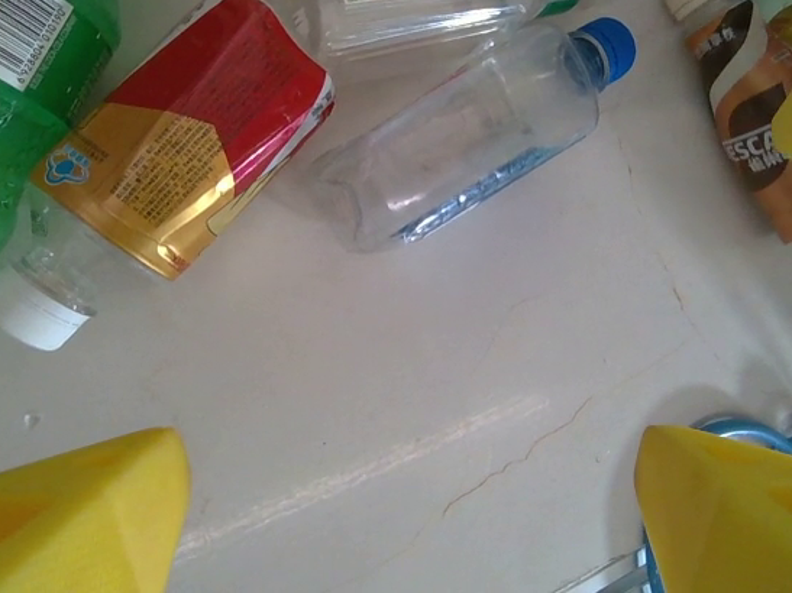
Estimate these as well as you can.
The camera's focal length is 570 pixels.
Which of the two, the green bottle at [29, 35] or the white cap at [35, 318], is closer to the fingers of the gripper?
[A] the white cap [B] the green bottle
=> A
